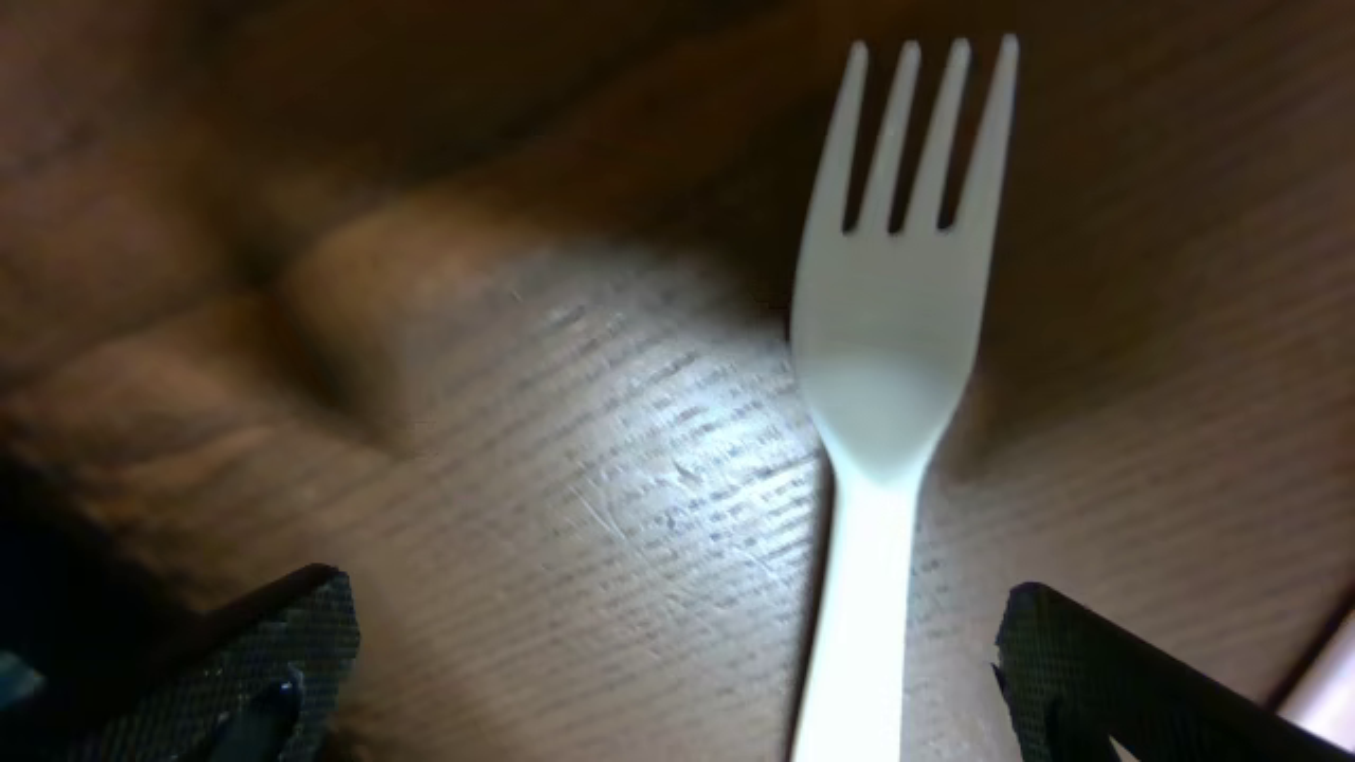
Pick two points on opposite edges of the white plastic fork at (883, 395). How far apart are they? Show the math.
Real size ≈ 2.4 cm
Edges: (799, 382), (956, 407)
Size in the image = √((956 - 799)² + (407 - 382)²) = 159 px
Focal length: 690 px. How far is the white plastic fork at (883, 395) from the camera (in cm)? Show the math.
Depth = focal length × real size / size in the image = 690 × 2.4 / 159 = 10.4 cm
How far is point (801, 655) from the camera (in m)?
0.13
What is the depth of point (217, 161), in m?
0.10
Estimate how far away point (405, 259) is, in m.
0.10
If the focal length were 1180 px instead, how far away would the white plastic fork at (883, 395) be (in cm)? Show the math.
Depth = focal length × real size / size in the image = 1180 × 2.4 / 159 = 17.8 cm
